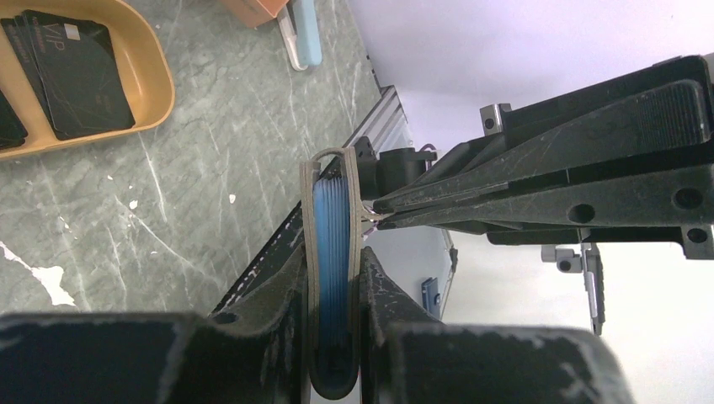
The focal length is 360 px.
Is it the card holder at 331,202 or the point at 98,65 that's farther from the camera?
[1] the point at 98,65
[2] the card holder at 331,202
[1] the point at 98,65
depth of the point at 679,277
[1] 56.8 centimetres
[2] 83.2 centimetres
[2] 83.2 centimetres
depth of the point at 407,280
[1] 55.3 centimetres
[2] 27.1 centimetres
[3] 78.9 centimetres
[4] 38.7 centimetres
[3] 78.9 centimetres
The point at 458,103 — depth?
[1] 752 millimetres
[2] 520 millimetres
[1] 752 millimetres
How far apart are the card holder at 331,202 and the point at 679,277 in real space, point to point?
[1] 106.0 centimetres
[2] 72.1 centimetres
[1] 106.0 centimetres
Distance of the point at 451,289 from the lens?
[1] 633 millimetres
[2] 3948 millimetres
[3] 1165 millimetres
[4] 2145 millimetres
[3] 1165 millimetres
